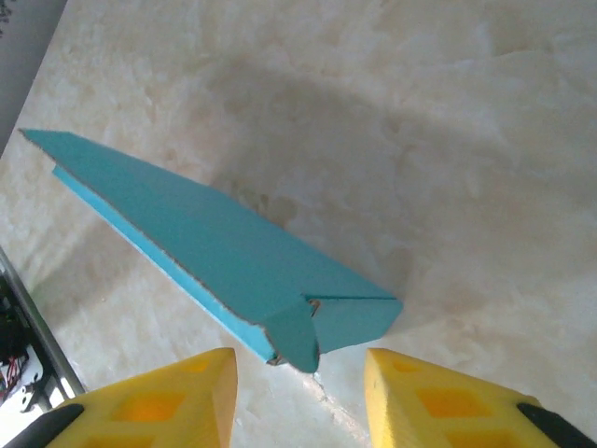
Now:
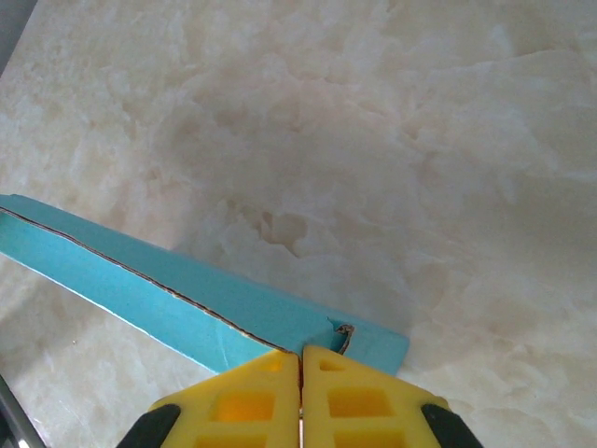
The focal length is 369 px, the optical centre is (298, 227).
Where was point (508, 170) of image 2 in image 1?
[475, 165]
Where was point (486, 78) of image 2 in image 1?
[464, 76]
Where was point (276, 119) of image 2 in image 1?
[276, 108]
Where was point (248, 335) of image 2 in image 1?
moved
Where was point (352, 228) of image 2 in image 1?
[335, 212]
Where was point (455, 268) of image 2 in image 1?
[420, 253]
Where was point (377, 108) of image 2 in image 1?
[364, 102]
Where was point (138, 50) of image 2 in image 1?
[159, 37]
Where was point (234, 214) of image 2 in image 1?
[236, 194]
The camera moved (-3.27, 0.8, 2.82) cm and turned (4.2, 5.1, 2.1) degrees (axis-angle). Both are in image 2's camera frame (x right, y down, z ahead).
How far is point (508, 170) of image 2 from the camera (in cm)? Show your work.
Same point in image 1: (475, 165)
Lens distortion: small
Without the rotation = (475, 165) rotated by (-4.2, -5.1, -2.1) degrees = (433, 189)
Parallax in x = 433 - 508 = -75 px
Pixels from centre = 433 - 298 = 135 px
Depth = (focal length * move right - pixels from centre * move ahead) / parallax = (369 * (-3.27) - 135 * 2.82) / (-75) = (-1206.63 - 380.7) / (-75) = -1587.33 / (-75) = 21.2 cm
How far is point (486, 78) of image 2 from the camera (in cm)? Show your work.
Same point in image 1: (464, 76)
Lens distortion: small
Without the rotation = (464, 76) rotated by (-4.2, -5.1, -2.1) degrees = (417, 106)
Parallax in x = 417 - 486 = -69 px
Pixels from centre = 417 - 298 = 119 px
Depth = (focal length * move right - pixels from centre * move ahead) / parallax = (369 * (-3.27) - 119 * 2.82) / (-69) = (-1206.63 - 335.58) / (-69) = -1542.21 / (-69) = 22.4 cm
